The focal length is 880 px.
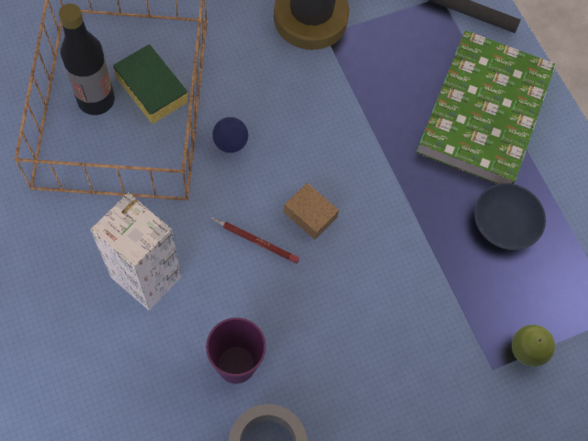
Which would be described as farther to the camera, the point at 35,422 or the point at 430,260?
the point at 430,260

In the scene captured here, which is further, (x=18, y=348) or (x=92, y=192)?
(x=92, y=192)

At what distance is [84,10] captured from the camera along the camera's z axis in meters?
1.463

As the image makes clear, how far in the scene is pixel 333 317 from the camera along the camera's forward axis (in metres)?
1.292

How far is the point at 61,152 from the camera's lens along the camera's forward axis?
1369 millimetres

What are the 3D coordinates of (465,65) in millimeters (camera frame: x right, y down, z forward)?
(279, -252, 1434)

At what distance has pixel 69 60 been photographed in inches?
49.66

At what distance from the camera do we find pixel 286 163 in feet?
4.535

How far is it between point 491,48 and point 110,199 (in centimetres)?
66.5

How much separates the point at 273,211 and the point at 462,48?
421 millimetres

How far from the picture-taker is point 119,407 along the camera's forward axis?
48.24 inches

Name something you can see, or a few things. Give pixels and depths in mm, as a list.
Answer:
- box [138,251]: 1109 mm
- cup [235,349]: 1261 mm
- bottle [84,63]: 1264 mm
- book [487,109]: 1404 mm

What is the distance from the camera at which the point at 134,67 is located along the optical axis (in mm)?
1392

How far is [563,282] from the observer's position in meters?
1.332

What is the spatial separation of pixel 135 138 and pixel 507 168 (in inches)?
22.97

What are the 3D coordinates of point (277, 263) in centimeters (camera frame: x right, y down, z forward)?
(-2.4, 6.4, 131.9)

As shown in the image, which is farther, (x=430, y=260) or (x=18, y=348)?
(x=430, y=260)

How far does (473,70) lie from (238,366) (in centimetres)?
61.1
